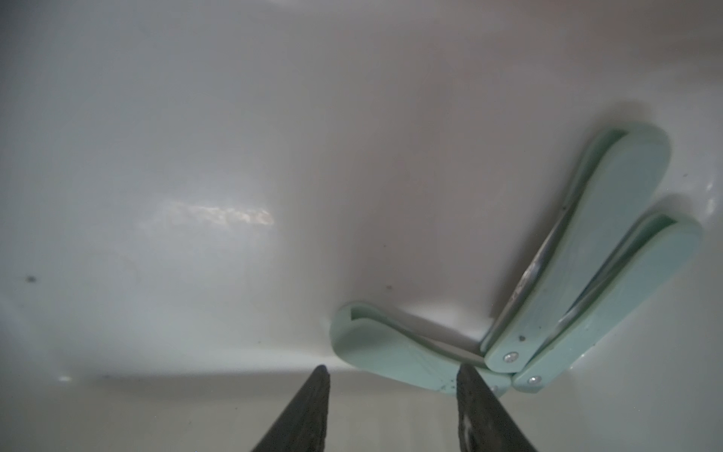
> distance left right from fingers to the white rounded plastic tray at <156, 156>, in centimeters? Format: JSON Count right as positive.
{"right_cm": -5.5}
